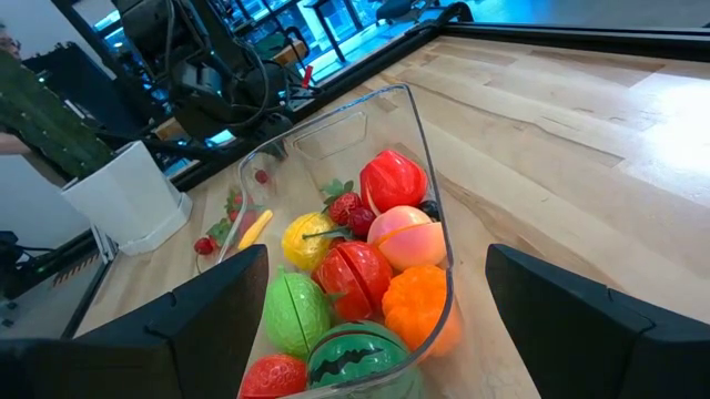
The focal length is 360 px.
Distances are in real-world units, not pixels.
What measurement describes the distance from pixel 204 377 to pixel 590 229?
0.25 meters

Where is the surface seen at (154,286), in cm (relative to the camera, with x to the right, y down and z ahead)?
(-26.0, 11.4, 46.8)

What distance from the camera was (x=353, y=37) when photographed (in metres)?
4.00

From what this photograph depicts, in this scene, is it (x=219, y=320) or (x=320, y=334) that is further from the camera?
(x=320, y=334)

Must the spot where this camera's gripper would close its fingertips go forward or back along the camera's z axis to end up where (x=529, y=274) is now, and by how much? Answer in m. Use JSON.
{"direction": "back", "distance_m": 0.023}

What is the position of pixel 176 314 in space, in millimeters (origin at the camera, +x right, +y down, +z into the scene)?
(-32, 20, 64)

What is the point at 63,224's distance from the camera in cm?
336.4

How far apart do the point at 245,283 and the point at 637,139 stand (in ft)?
1.05

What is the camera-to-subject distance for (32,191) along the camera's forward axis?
3134 millimetres

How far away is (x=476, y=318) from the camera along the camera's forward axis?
0.23 m

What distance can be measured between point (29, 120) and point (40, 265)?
15.42 inches

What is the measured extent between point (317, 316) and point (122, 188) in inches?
16.94

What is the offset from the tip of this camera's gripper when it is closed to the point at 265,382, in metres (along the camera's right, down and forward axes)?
(-0.060, 0.084, 0.091)

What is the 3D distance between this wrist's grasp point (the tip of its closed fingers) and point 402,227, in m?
0.15

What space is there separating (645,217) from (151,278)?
541 millimetres

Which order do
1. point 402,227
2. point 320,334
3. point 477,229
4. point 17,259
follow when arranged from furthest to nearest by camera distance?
point 17,259 → point 477,229 → point 402,227 → point 320,334

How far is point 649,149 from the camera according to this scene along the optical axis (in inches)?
10.48

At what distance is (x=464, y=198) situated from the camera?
1.054ft

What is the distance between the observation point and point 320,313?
0.24 metres

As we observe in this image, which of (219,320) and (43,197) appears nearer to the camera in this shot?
(219,320)

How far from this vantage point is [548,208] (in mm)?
268

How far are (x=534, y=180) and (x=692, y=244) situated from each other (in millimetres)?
113

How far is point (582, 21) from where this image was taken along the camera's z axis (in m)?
0.43

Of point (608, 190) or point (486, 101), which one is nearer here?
point (608, 190)

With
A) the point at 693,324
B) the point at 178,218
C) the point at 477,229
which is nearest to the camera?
the point at 693,324

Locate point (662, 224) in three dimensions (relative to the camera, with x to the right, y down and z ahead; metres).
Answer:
(0.189, 0.015, 0.219)

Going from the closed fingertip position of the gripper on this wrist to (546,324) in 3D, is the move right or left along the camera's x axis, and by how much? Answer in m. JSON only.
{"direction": "right", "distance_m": 0.033}
